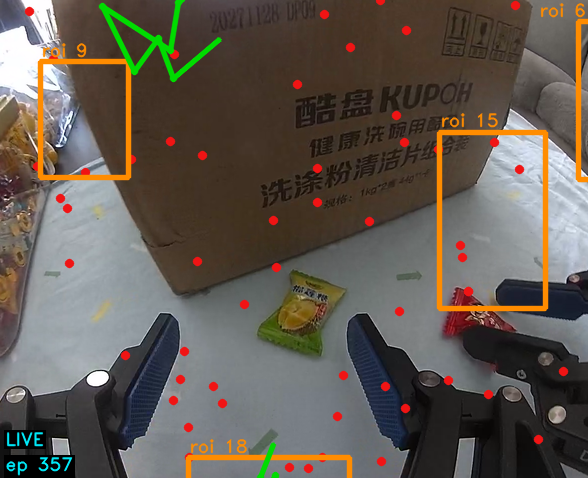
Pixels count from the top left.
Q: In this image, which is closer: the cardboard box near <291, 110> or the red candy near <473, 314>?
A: the cardboard box
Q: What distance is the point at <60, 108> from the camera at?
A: 31.2 centimeters
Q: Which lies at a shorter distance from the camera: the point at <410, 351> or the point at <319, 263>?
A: the point at <410, 351>
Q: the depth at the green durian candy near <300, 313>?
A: 13.6 centimeters
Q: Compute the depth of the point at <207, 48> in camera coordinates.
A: 7.2 centimeters
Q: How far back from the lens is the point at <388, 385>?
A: 7.6 centimeters
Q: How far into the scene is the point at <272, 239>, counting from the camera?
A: 14.9 centimeters
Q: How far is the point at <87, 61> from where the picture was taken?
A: 5.8 centimeters
